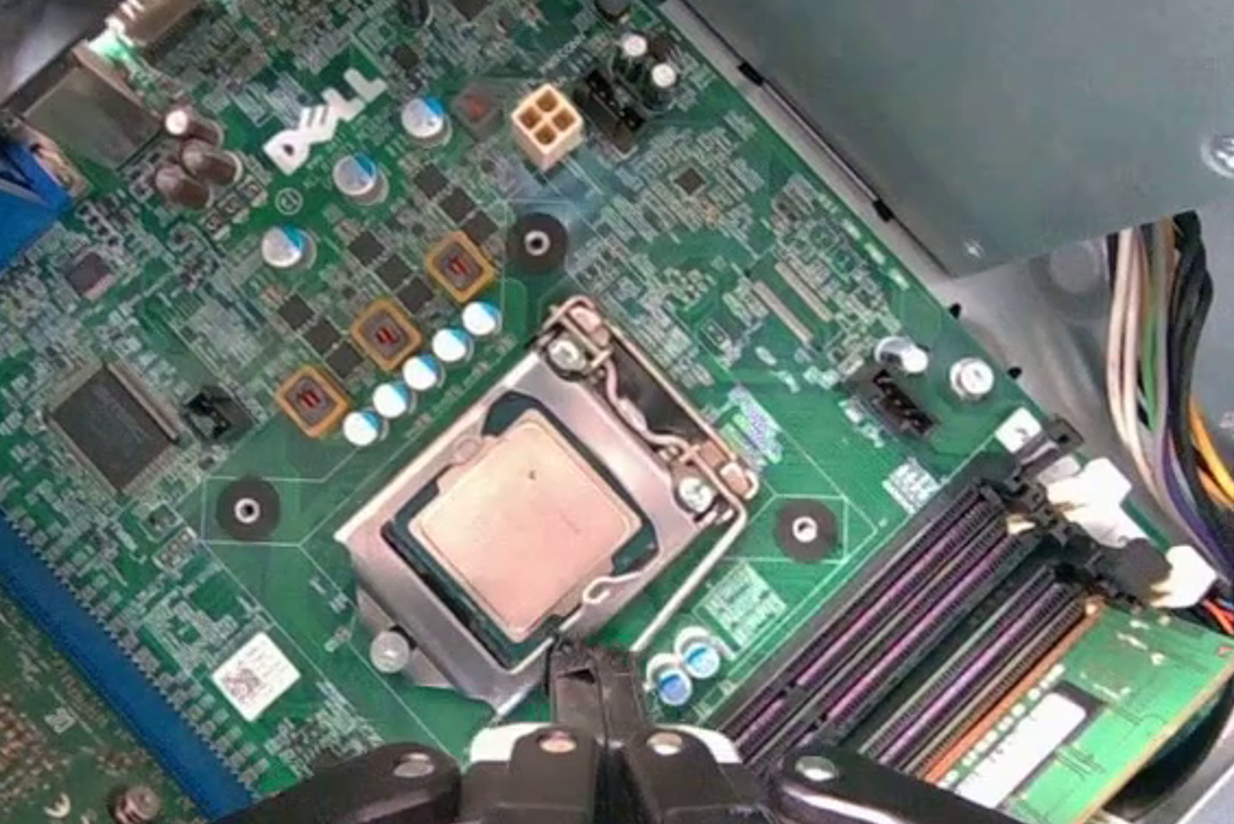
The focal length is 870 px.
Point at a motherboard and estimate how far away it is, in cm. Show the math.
Location: (457, 346)
Edge pixels: (190, 797), (834, 197)
Size in the image = √((834 - 190)² + (797 - 197)²) = 880 px
True size ≈ 16.4 cm
Distance from the camera = focal length × true size / size in the image = 870 × 16.4 / 880 = 16.2 cm
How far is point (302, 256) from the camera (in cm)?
16.8
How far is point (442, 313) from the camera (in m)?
0.167
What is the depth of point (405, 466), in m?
0.164
